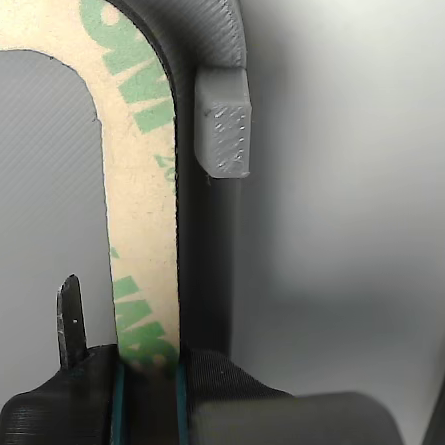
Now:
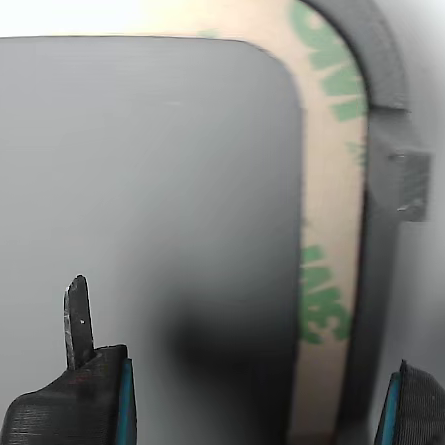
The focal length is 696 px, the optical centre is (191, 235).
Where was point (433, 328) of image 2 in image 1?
[318, 296]
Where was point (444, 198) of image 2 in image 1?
[314, 161]
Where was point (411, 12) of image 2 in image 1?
out of view
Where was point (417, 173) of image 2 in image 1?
[234, 127]
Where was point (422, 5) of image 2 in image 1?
out of view
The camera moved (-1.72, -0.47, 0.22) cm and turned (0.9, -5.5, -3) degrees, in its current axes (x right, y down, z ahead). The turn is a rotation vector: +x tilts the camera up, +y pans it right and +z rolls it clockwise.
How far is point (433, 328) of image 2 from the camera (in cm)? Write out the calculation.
In image 1: (318, 296)
Lens distortion: too large to triangulate
Depth ≈ 19.5 cm
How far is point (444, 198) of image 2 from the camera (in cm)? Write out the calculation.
In image 1: (314, 161)
Lens distortion: too large to triangulate
Depth ≈ 17.4 cm
